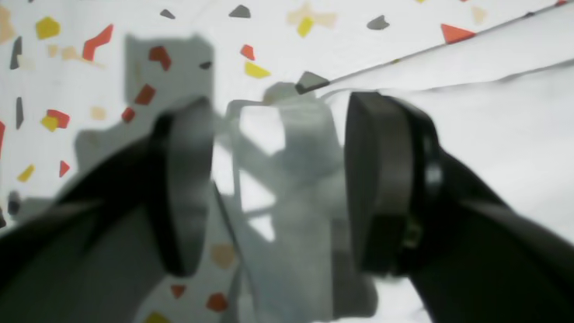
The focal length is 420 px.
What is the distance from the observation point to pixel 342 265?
0.187 metres

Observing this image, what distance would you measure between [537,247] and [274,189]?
5.15 inches

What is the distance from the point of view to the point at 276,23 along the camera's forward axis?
191mm

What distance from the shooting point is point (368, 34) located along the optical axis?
0.185 meters

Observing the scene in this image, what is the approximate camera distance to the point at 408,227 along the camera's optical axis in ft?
0.271

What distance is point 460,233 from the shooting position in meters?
0.076

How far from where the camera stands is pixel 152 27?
0.200 m

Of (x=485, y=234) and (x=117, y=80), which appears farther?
(x=117, y=80)

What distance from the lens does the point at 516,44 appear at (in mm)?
177

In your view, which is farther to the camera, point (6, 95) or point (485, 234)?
point (6, 95)

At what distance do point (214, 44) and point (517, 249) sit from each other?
0.164 m

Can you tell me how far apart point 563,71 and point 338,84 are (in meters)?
0.094

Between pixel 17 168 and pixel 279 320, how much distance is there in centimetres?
15.0

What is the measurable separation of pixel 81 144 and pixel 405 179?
0.176 m

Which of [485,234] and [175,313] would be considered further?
[175,313]

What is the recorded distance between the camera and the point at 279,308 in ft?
0.615

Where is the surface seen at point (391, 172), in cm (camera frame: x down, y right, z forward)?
(0.2, 2.0, 8.0)

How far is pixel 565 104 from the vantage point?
174 mm

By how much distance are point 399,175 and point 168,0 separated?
0.163 metres

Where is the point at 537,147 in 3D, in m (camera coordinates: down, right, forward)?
(-0.006, 0.106, 0.176)

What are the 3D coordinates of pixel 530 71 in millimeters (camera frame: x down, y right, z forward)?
(-38, 103, 176)
